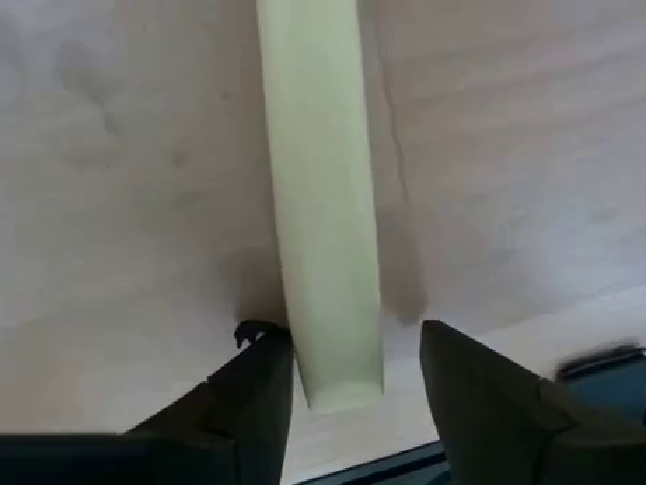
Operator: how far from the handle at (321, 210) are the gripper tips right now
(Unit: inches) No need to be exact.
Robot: Around 2 inches, I'd say.
